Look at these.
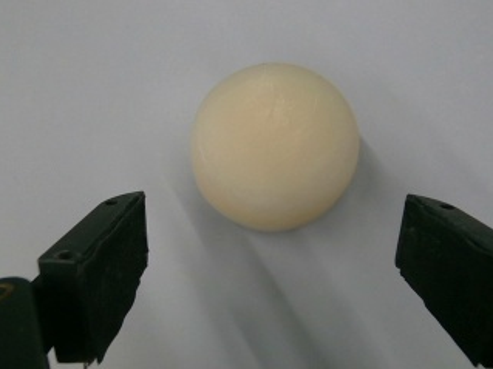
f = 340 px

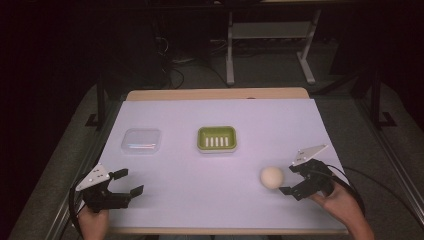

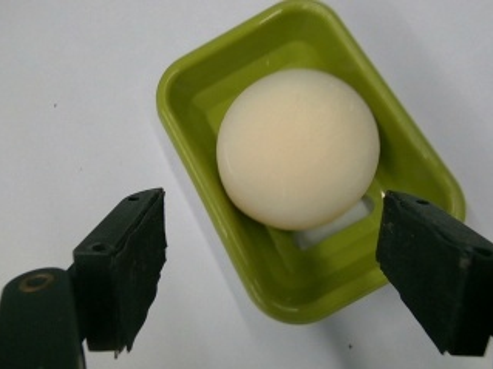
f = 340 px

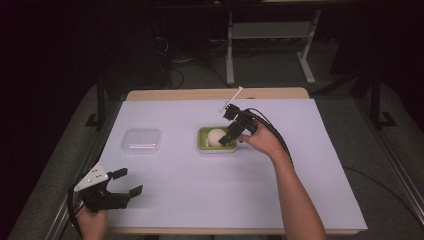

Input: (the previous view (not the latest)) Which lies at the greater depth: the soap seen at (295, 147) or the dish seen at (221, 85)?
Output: the dish
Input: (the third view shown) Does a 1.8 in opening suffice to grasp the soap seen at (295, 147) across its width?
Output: no
